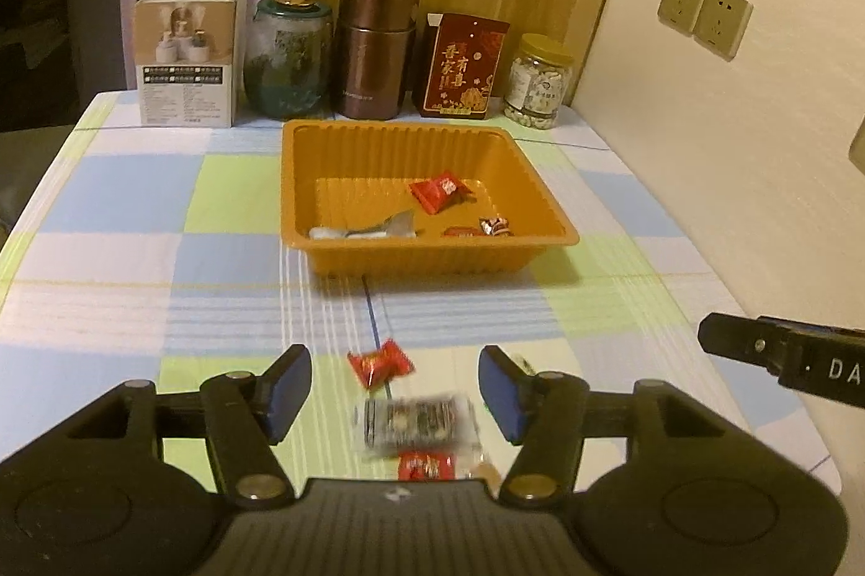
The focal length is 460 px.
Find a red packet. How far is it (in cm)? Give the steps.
Position in the image: (438, 193)
Endpoints: (417, 201), (462, 182)
Apparent size = √((462 - 417)² + (201 - 182)²) = 49 px
True size ≈ 5.5 cm
Depth = focal length · true size / apparent size = 460 · 5.5 / 49 = 51.6 cm
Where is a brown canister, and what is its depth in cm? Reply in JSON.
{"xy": [374, 49], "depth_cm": 58.8}
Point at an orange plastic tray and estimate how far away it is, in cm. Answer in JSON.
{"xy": [428, 261], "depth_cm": 41.6}
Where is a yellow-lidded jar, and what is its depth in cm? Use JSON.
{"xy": [538, 83], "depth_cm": 67.3}
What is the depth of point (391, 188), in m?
0.538
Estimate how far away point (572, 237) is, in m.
0.414
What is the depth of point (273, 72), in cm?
56.7
